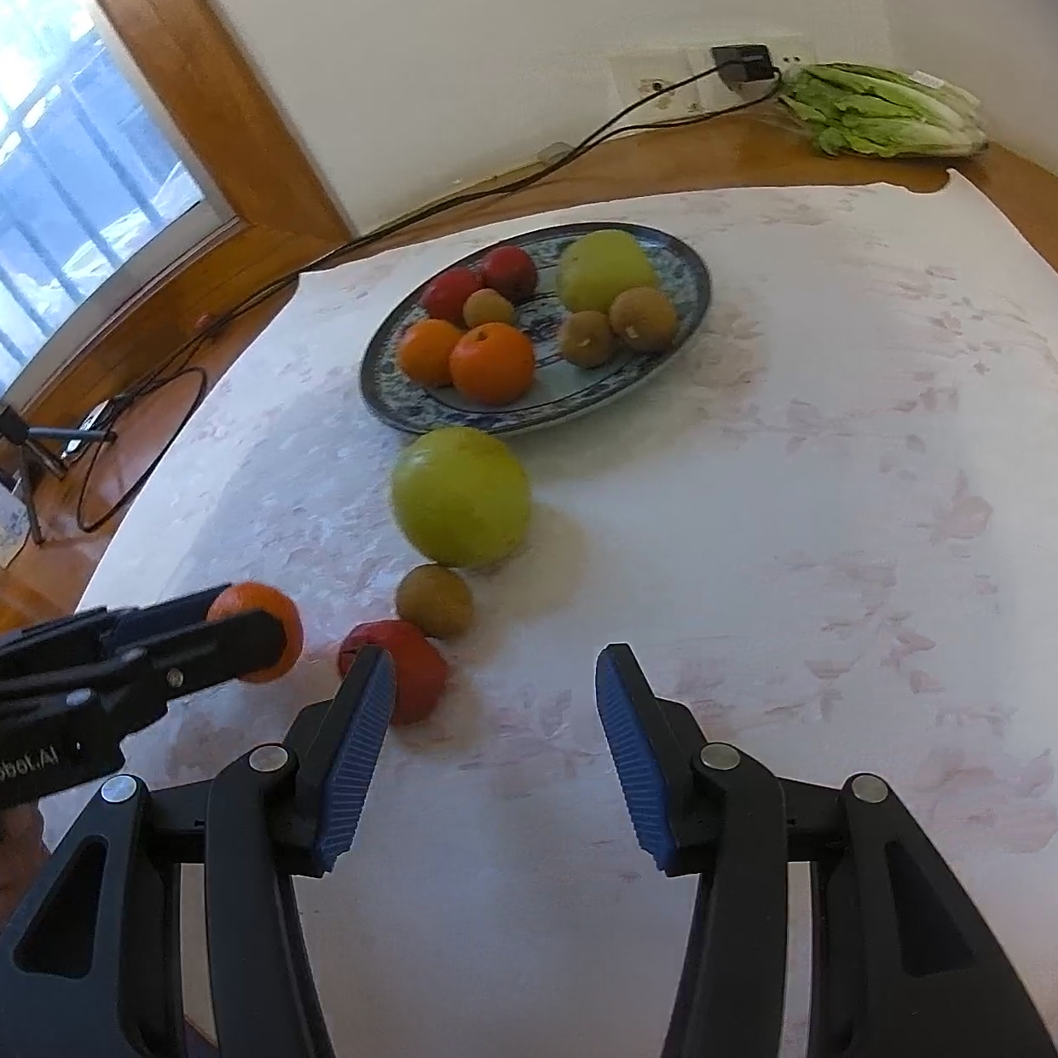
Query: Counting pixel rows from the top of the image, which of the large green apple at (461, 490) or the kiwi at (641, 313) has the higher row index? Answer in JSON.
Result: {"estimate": "the large green apple"}
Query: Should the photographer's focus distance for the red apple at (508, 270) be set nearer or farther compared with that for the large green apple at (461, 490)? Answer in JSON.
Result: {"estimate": "farther"}
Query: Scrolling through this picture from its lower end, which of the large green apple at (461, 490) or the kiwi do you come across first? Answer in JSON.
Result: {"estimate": "the large green apple"}
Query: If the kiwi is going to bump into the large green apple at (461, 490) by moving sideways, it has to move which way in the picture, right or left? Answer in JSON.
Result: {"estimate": "left"}
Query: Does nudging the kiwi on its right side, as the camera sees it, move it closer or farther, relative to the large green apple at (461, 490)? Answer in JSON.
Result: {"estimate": "closer"}
